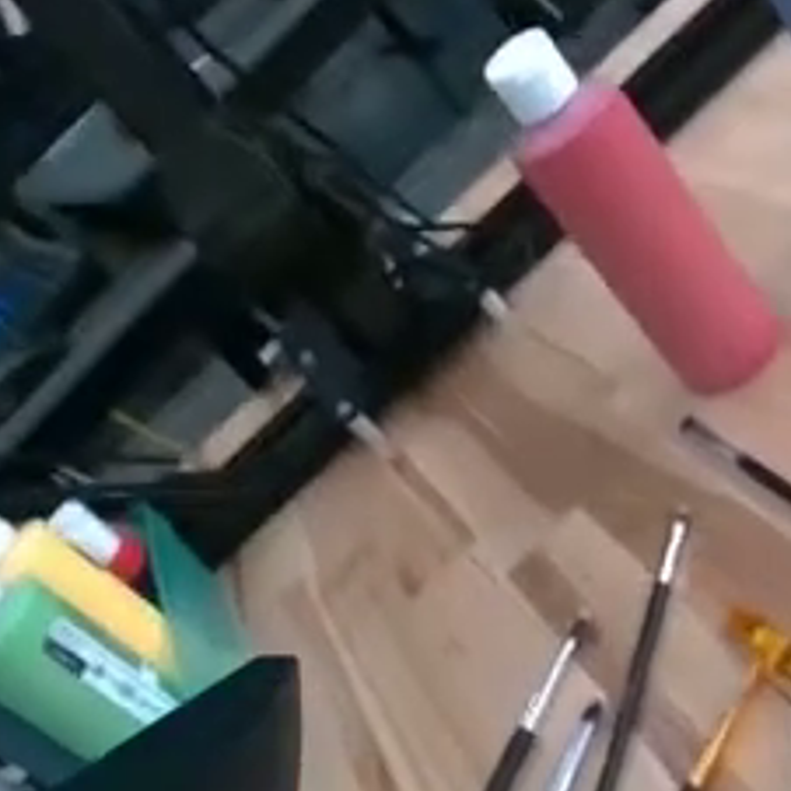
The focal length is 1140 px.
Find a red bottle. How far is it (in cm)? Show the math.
Pixel: (652, 218)
Opposite edges: (500, 45), (759, 372)
Size in the image = √((759 − 500)² + (372 − 45)²) = 417 px
True size ≈ 17.0 cm
Depth = focal length × true size ÷ size in the image = 1140 × 17.0 ÷ 417 = 46.5 cm
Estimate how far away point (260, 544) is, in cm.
68.5
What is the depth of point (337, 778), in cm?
48.3
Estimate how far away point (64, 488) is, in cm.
66.0
